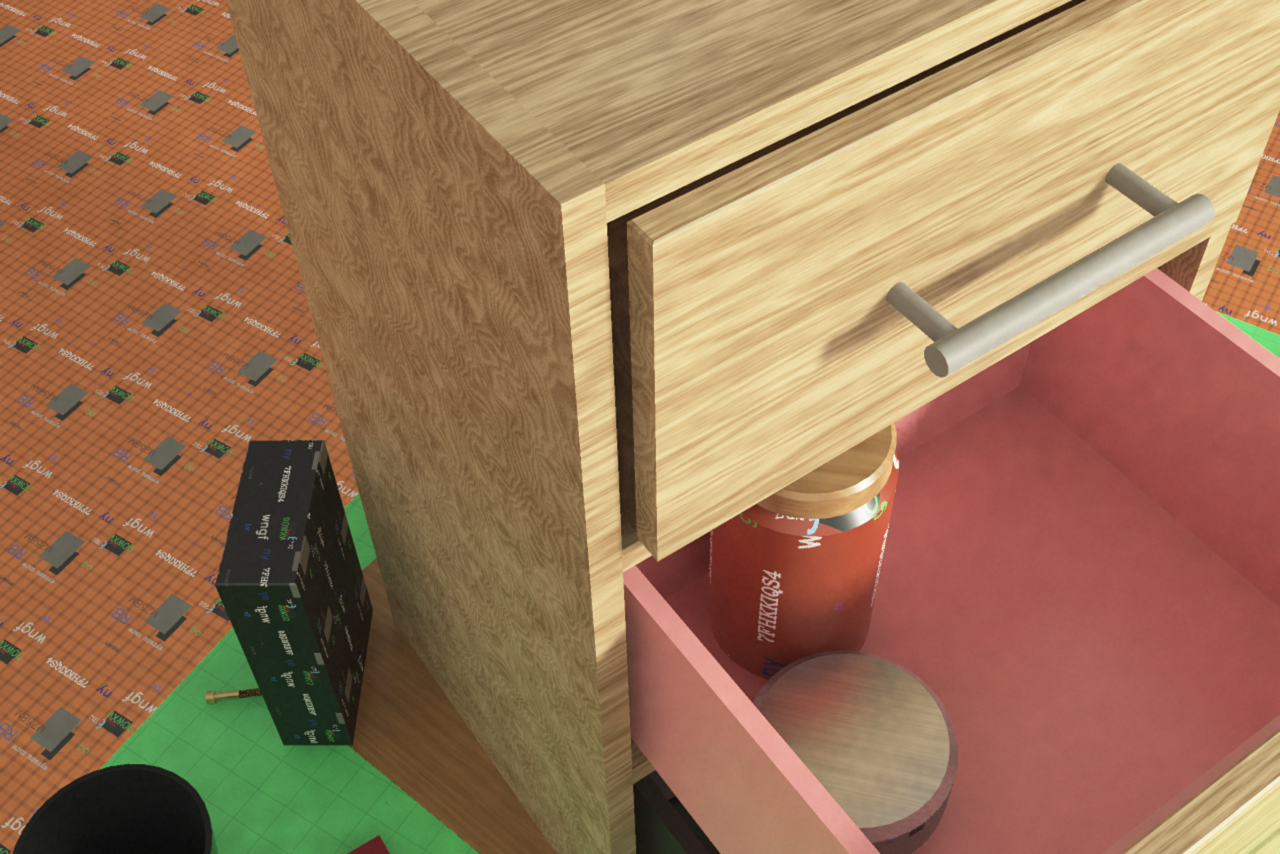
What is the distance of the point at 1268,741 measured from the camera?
0.459m

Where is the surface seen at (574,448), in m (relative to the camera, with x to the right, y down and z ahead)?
(-0.020, 0.007, 0.442)

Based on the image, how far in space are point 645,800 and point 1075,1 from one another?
387 mm

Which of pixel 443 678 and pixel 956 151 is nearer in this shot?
pixel 956 151

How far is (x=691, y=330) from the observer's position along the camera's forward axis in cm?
41.2

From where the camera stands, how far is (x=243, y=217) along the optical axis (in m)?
2.202

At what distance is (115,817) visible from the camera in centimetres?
71.8

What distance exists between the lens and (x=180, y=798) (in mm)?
702

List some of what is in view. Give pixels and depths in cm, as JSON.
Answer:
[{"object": "box", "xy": [297, 591], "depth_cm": 69.8}, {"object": "can", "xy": [868, 741], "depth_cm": 57.9}]

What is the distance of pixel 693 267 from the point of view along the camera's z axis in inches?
15.49

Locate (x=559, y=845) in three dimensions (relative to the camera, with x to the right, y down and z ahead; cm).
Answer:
(-4.2, 21.7, 75.5)

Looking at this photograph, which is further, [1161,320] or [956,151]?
[1161,320]

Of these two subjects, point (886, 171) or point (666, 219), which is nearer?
point (666, 219)

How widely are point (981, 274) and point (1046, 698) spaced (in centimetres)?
22.6

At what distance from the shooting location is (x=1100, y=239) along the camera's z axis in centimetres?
52.7

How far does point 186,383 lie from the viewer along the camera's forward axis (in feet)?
6.516

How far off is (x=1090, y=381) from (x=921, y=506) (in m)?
0.100

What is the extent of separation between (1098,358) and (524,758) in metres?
0.340
